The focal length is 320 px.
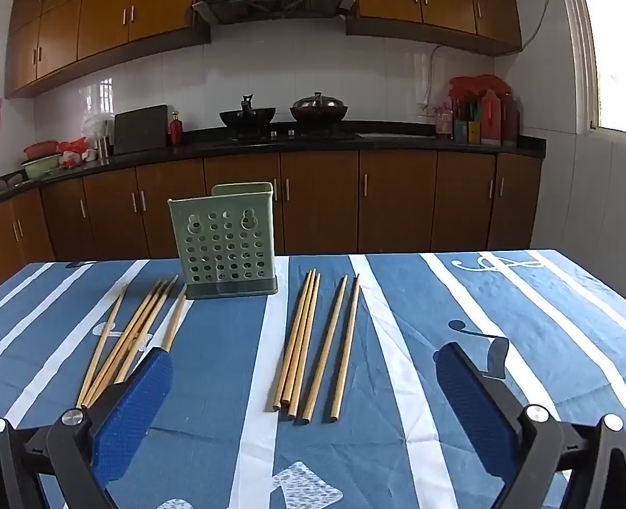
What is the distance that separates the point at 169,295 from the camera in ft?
1.400

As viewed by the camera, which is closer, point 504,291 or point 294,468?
point 294,468

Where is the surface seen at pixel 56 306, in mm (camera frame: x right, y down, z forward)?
(-408, 82, 382)

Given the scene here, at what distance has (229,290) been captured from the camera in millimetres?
425

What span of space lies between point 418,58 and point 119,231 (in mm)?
2156

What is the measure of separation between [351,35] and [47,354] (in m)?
2.175

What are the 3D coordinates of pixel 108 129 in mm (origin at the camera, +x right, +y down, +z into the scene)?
(-1431, -886, 1782)

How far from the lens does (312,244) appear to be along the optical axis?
1635 mm

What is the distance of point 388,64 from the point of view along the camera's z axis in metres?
1.780

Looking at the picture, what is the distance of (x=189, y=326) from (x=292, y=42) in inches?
77.57

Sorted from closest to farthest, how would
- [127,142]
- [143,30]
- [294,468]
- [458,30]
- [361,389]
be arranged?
[294,468]
[361,389]
[143,30]
[458,30]
[127,142]

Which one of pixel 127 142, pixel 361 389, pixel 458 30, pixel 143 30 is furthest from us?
pixel 127 142

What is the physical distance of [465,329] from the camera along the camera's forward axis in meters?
0.346

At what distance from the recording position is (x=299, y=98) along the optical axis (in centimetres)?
184.9

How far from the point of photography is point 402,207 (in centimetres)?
157.6

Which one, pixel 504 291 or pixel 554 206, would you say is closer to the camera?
pixel 504 291

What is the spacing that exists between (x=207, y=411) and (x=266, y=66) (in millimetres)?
2026

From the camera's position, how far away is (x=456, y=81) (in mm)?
1759

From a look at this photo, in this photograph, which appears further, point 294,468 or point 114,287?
point 114,287

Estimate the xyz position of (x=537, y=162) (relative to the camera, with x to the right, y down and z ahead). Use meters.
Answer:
(1.332, -0.549, 1.489)

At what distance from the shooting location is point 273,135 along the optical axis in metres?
1.566

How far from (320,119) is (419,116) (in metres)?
0.781

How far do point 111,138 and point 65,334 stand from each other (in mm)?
2061
